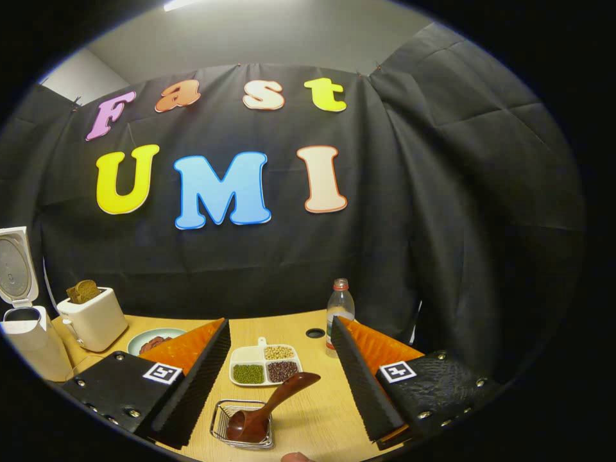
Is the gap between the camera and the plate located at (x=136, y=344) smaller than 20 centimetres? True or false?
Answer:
false
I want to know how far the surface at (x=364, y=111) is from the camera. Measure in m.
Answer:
0.851 metres
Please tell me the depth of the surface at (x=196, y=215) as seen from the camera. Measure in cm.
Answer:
65.0 centimetres
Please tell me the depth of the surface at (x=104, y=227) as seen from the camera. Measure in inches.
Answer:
20.8 inches
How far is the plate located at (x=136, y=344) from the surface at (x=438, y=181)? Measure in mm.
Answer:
1158 millimetres
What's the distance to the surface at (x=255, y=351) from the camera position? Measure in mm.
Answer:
399 millimetres
